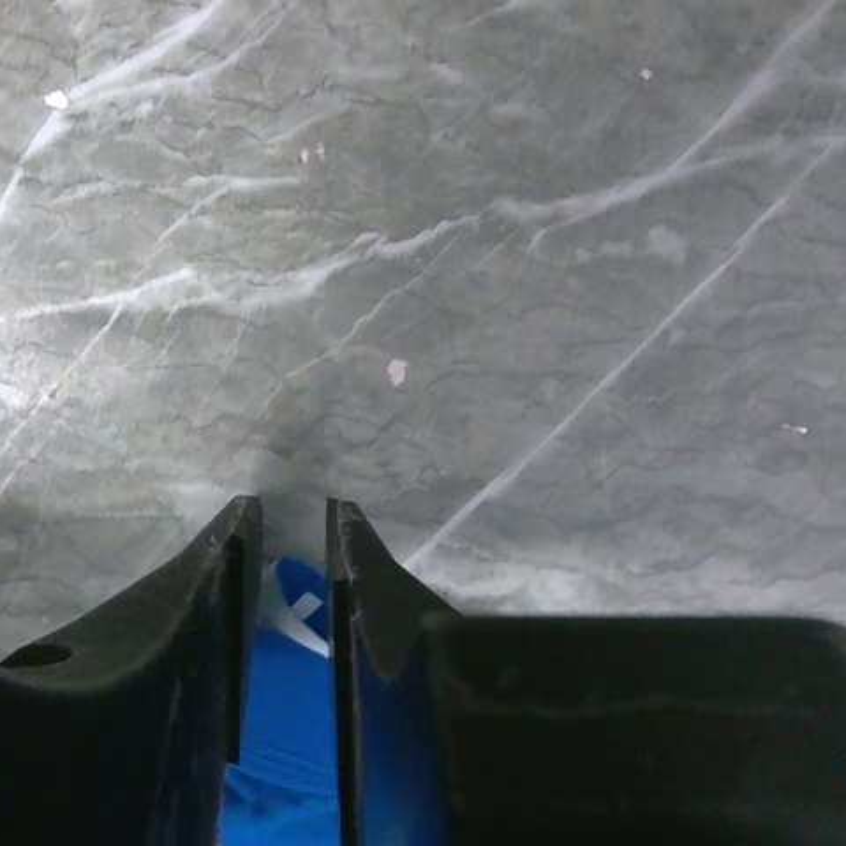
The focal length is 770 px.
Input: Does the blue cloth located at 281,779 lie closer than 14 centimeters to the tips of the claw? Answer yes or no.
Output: yes
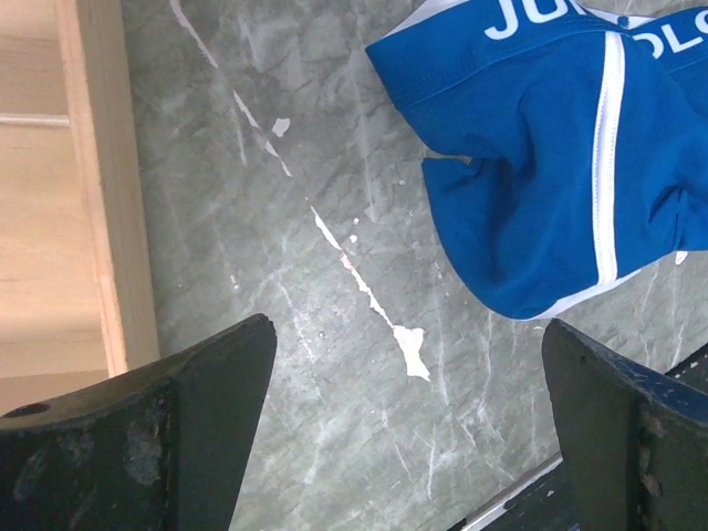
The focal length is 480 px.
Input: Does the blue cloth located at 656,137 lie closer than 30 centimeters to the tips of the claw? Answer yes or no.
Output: yes
